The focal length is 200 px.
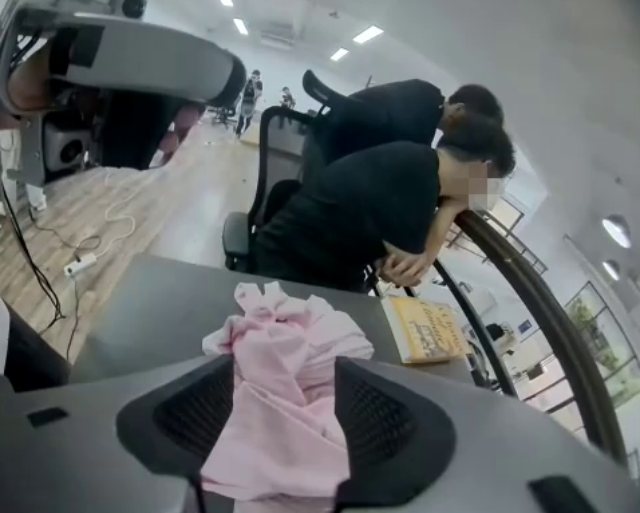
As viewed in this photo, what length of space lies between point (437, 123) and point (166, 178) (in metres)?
2.42

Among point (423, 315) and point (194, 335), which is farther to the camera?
point (423, 315)

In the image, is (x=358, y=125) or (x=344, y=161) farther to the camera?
(x=358, y=125)

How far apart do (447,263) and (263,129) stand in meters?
3.38

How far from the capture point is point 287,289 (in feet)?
1.27

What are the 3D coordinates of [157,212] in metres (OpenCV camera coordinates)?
(-1.363, -0.392, 1.347)

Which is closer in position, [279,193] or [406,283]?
[406,283]

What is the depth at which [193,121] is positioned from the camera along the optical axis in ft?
0.29

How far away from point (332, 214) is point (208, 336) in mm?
468

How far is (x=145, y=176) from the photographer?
163.0cm

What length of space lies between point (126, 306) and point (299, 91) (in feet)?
20.76

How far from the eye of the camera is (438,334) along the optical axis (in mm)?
437

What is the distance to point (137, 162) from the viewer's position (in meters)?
0.09

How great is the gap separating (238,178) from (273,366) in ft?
8.69

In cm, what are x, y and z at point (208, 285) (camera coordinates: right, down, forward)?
(-19.4, 5.2, 31.3)

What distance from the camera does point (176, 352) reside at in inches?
8.26

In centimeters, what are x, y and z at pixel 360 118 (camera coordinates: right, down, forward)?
(17.2, -52.7, 69.8)

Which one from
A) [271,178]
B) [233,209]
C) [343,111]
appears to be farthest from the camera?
[233,209]

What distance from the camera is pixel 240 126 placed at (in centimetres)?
410.7

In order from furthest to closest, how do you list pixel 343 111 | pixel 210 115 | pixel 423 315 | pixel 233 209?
1. pixel 210 115
2. pixel 233 209
3. pixel 343 111
4. pixel 423 315

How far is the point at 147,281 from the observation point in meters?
0.26

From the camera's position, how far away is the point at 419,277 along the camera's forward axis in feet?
1.97

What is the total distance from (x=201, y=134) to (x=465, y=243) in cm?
555.8
